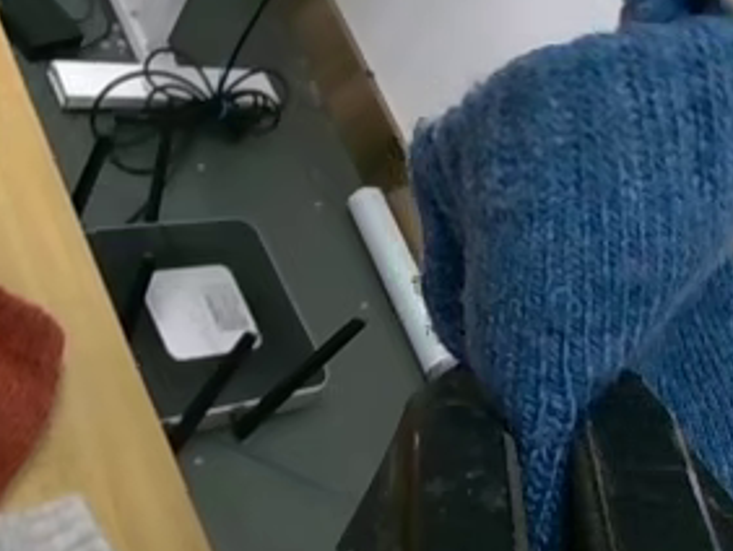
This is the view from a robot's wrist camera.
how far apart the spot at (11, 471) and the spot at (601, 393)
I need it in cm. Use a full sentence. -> The distance from the spot at (11, 471) to the spot at (601, 393) is 21.1cm.
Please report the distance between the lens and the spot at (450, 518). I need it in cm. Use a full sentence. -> The photo places the spot at (450, 518) at a depth of 6.8cm.
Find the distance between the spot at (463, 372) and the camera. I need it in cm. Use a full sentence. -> Looking through the camera, the spot at (463, 372) is about 8.6cm away.
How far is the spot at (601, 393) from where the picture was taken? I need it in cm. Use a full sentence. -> Along the camera's viewing axis, the spot at (601, 393) is 8.2cm out.
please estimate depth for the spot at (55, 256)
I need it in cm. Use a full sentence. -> Looking through the camera, the spot at (55, 256) is about 30.9cm away.
